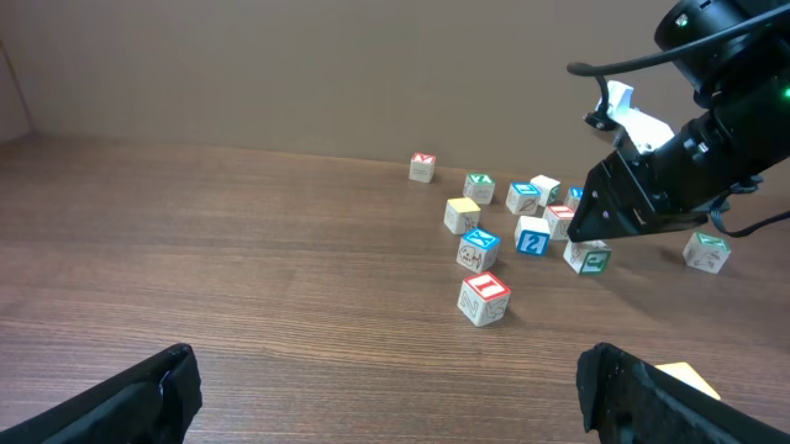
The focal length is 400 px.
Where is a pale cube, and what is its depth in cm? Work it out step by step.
Position in the image: (484, 296)
Edges: (464, 279), (501, 317)
Size in the image = √((501 − 464)² + (317 − 279)²) = 53 px
Actual size ≈ 4.6 cm
Distance = focal length × actual size ÷ size in the image = 400 × 4.6 ÷ 53 = 34.7 cm
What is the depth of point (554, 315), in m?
0.359
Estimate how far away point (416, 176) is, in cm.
56.5
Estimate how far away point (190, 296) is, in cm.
33.5
